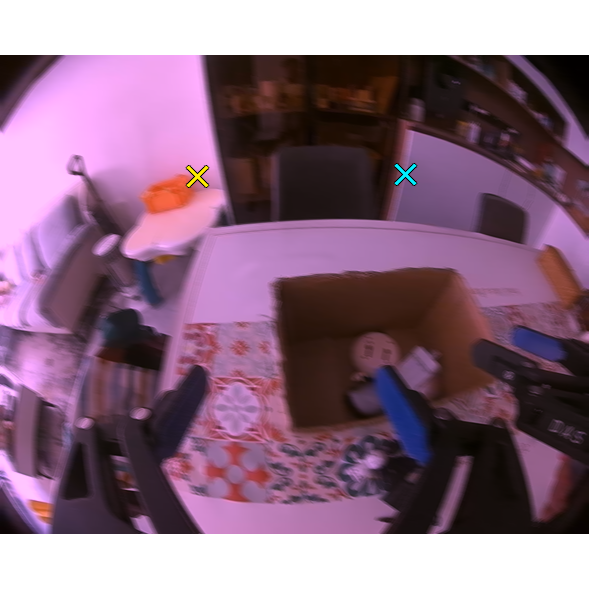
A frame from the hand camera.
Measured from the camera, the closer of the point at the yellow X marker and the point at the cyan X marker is the point at the cyan X marker.
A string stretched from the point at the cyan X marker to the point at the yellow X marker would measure 119.9 cm.
